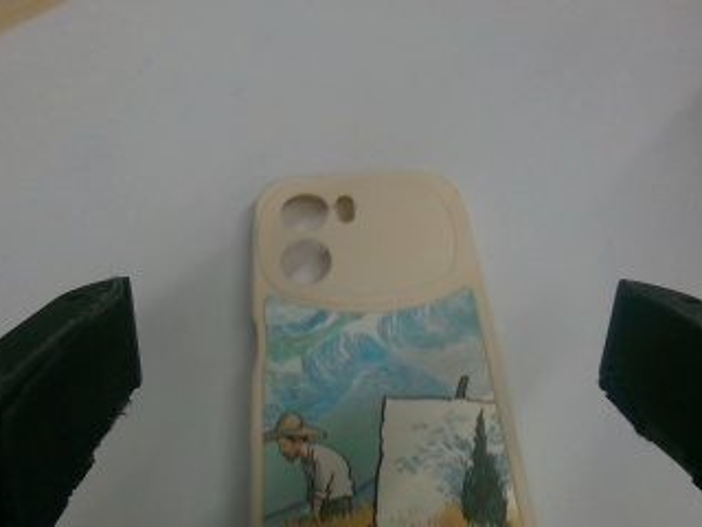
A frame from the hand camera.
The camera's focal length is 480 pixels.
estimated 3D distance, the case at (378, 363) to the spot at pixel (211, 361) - 5.9 cm
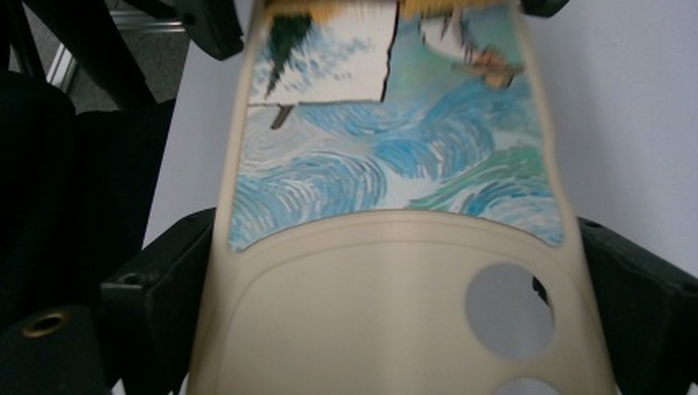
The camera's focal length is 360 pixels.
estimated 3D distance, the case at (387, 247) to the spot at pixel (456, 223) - 1.4 cm
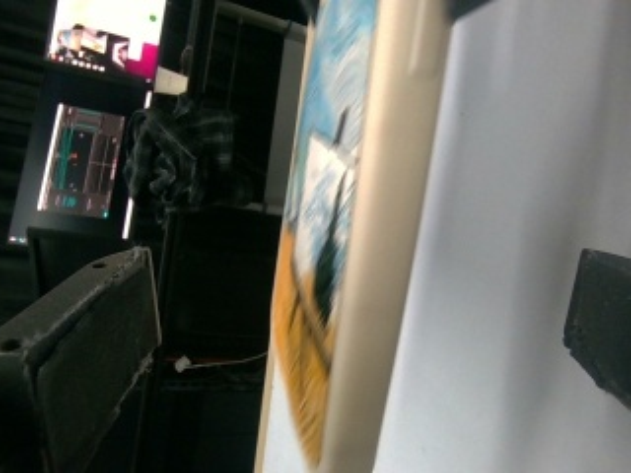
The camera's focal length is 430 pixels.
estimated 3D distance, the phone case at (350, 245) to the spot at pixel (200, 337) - 143.9 cm
